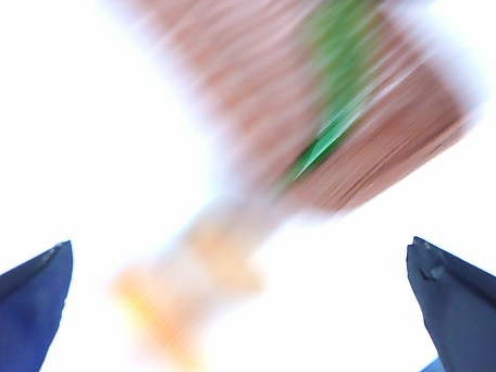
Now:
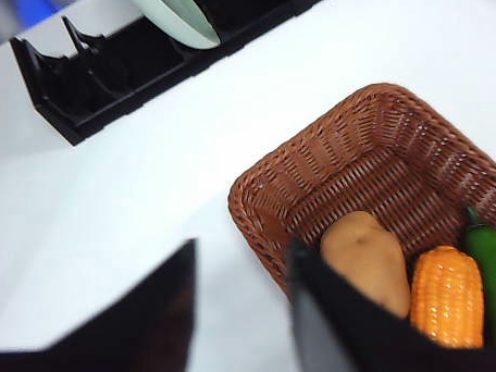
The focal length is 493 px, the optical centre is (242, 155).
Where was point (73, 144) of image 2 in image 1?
out of view
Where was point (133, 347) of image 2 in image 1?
on the gripper
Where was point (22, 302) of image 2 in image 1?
out of view
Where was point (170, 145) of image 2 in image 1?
out of view
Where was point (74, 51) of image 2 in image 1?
out of view
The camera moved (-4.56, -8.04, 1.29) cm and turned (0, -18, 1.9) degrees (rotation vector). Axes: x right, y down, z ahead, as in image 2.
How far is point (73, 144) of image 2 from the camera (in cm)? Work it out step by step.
In image 1: out of view, so can't triangulate
Depth ~ 58.7 cm
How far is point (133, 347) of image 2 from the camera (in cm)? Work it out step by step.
In image 1: it moves with the camera, so can't triangulate
Depth ~ 7.8 cm
